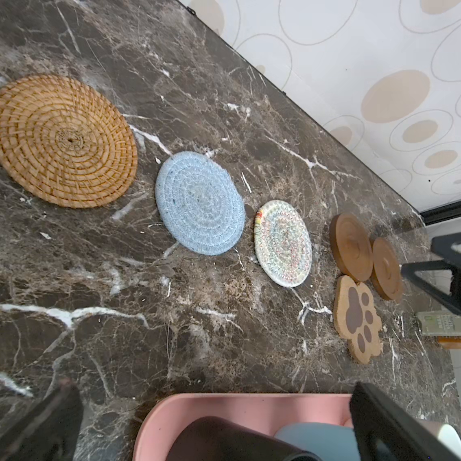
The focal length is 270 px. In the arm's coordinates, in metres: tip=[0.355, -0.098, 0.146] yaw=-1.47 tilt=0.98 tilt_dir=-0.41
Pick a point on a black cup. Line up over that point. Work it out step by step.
Black cup: pixel (221, 455)
Going straight down, the gripper lands at: (102, 376)
Gap right in the image ≈ 0.066 m
Gap up in the image ≈ -0.044 m
Image right, in the arm's axes = (cos(yaw), sin(yaw)) = (cos(-1.47), sin(-1.47)) = (0.101, -0.995)
Image up, in the arm's axes = (-sin(yaw), cos(yaw)) = (0.995, 0.101)
Move = gap right × image right + gap up × image up = 0.066 × (0.101, -0.995) + (-0.044) × (0.995, 0.101) = (-0.037, -0.070) m
New position = tip + move = (0.355, -0.098) + (-0.037, -0.070) = (0.318, -0.168) m
Length of the move = √((-0.037)² + (-0.070)²) = 0.079 m
Already lined up (within 0.02 m)? 0.079 ≥ 0.02, so no
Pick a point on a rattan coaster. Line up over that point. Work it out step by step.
Rattan coaster: pixel (62, 136)
Going straight down, the gripper lands at: (102, 376)
Gap right in the image ≈ -0.054 m
Gap up in the image ≈ 0.165 m
Image right, in the arm's axes = (cos(yaw), sin(yaw)) = (cos(-1.47), sin(-1.47)) = (0.101, -0.995)
Image up, in the arm's axes = (-sin(yaw), cos(yaw)) = (0.995, 0.101)
Move = gap right × image right + gap up × image up = -0.054 × (0.101, -0.995) + 0.165 × (0.995, 0.101) = (0.159, 0.070) m
New position = tip + move = (0.355, -0.098) + (0.159, 0.070) = (0.514, -0.028) m
Length of the move = √(0.159² + 0.070²) = 0.174 m
Already lined up (within 0.02 m)? 0.174 ≥ 0.02, so no
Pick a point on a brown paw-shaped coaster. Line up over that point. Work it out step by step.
Brown paw-shaped coaster: pixel (357, 321)
Going straight down, the gripper lands at: (102, 376)
Gap right in the image ≈ 0.358 m
Gap up in the image ≈ 0.051 m
Image right, in the arm's axes = (cos(yaw), sin(yaw)) = (cos(-1.47), sin(-1.47)) = (0.101, -0.995)
Image up, in the arm's axes = (-sin(yaw), cos(yaw)) = (0.995, 0.101)
Move = gap right × image right + gap up × image up = 0.358 × (0.101, -0.995) + 0.051 × (0.995, 0.101) = (0.087, -0.351) m
New position = tip + move = (0.355, -0.098) + (0.087, -0.351) = (0.442, -0.449) m
Length of the move = √(0.087² + (-0.351)²) = 0.362 m
Already lined up (within 0.02 m)? 0.362 ≥ 0.02, so no
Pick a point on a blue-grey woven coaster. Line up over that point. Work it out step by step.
Blue-grey woven coaster: pixel (197, 197)
Going straight down, the gripper lands at: (102, 376)
Gap right in the image ≈ 0.072 m
Gap up in the image ≈ 0.154 m
Image right, in the arm's axes = (cos(yaw), sin(yaw)) = (cos(-1.47), sin(-1.47)) = (0.101, -0.995)
Image up, in the arm's axes = (-sin(yaw), cos(yaw)) = (0.995, 0.101)
Move = gap right × image right + gap up × image up = 0.072 × (0.101, -0.995) + 0.154 × (0.995, 0.101) = (0.161, -0.056) m
New position = tip + move = (0.355, -0.098) + (0.161, -0.056) = (0.516, -0.154) m
Length of the move = √(0.161² + (-0.056)²) = 0.170 m
Already lined up (within 0.02 m)? 0.170 ≥ 0.02, so no
